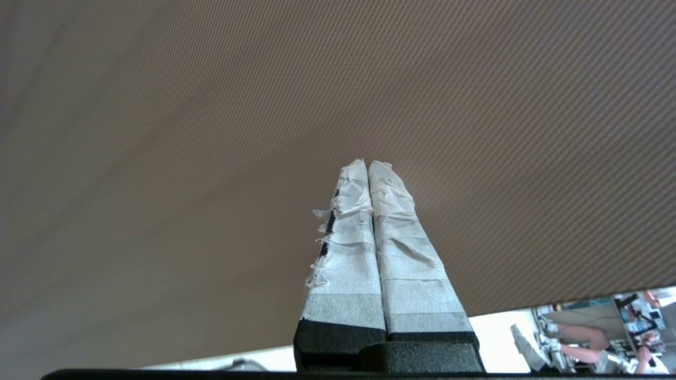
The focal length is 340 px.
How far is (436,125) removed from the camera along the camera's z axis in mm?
108
